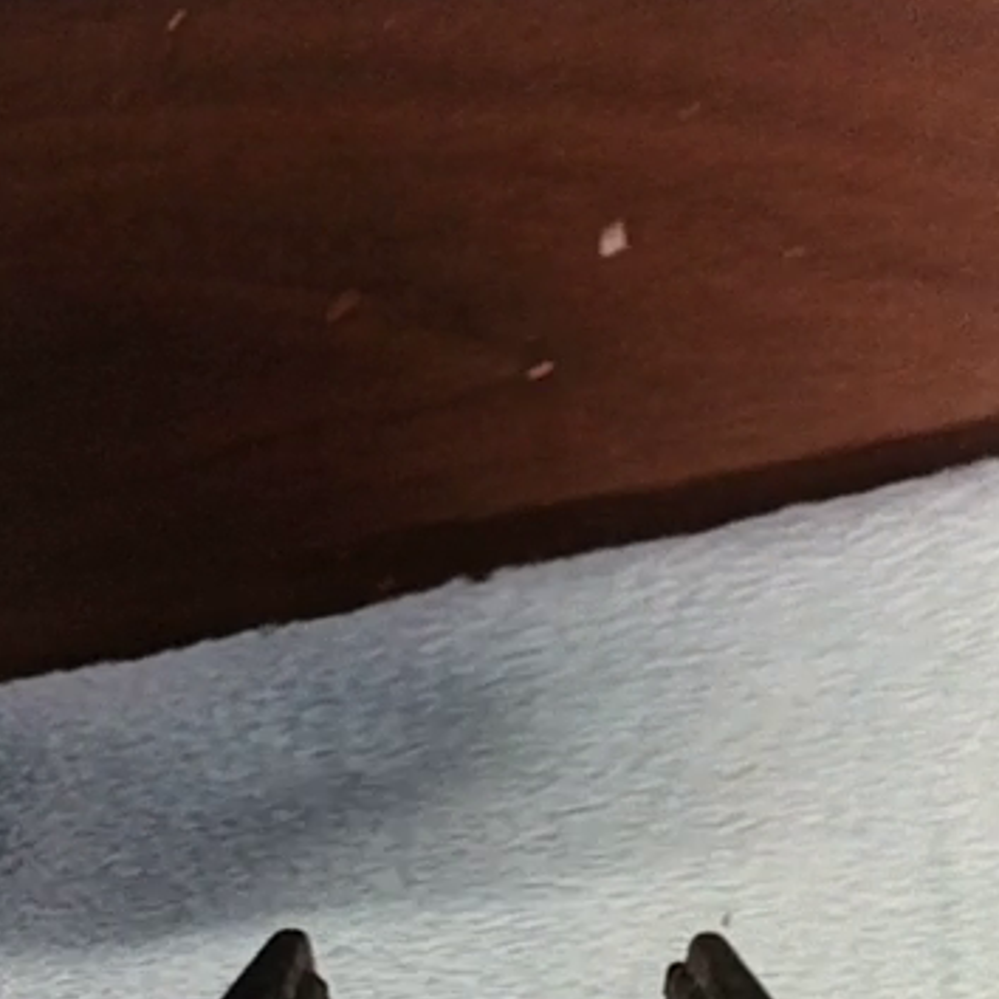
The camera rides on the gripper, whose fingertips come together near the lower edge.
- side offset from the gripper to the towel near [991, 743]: Right: 8.3 cm.
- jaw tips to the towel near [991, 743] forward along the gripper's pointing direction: 4.8 cm.
